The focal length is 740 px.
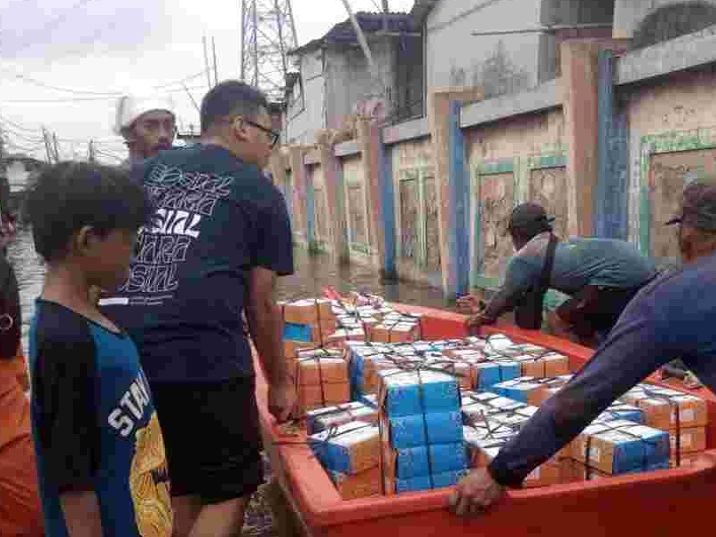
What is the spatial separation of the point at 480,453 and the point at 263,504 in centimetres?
173

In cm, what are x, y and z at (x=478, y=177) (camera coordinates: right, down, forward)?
(142, -108, 872)

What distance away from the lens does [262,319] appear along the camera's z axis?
2414 mm

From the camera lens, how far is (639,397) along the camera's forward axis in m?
2.99

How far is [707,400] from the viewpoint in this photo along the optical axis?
304cm

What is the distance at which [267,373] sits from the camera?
2.57 metres

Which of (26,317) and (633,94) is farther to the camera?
(26,317)

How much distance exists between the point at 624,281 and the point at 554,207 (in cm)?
291

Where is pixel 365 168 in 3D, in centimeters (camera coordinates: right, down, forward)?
(11, -162, 1191)

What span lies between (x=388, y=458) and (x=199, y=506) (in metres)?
0.65

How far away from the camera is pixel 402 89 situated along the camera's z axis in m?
20.0

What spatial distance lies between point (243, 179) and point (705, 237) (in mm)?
1302

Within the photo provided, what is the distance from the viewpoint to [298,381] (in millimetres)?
3386

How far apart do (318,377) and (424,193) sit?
7321mm

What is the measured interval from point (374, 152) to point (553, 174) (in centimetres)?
516

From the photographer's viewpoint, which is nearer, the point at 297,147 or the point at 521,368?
the point at 521,368

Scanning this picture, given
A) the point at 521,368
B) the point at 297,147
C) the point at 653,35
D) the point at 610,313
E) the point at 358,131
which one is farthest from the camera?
the point at 297,147

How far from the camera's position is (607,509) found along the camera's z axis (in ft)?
7.52

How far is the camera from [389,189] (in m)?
11.8

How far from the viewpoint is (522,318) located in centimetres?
452

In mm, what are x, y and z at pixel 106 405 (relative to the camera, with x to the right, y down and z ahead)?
(-536, 291, 1559)

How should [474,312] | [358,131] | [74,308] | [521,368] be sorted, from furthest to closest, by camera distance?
[358,131], [474,312], [521,368], [74,308]

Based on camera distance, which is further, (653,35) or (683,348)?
(653,35)
